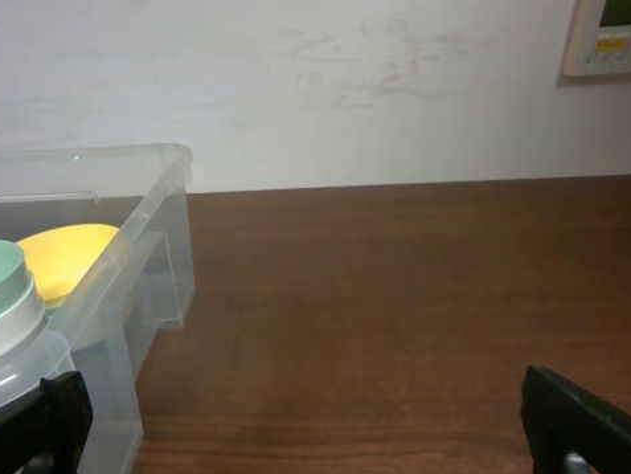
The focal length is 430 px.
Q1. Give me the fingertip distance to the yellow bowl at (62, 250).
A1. ~14.1 in.

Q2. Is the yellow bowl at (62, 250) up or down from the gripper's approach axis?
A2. Down.

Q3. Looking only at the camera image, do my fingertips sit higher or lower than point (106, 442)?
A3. Higher.

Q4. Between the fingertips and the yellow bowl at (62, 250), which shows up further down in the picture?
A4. The fingertips.

